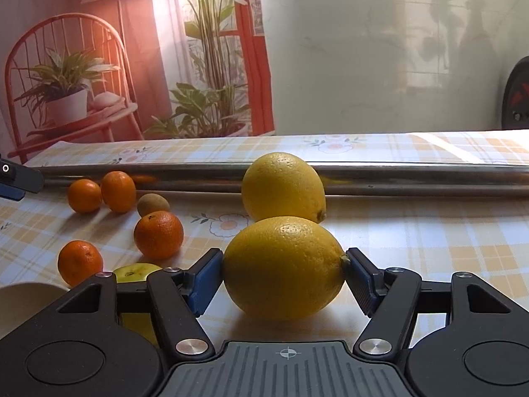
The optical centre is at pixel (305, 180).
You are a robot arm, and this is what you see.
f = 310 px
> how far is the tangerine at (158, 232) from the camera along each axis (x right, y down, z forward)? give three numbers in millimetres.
(-88, 35, 203)
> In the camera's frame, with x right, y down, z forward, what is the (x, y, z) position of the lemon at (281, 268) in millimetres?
(-1, 33, 118)
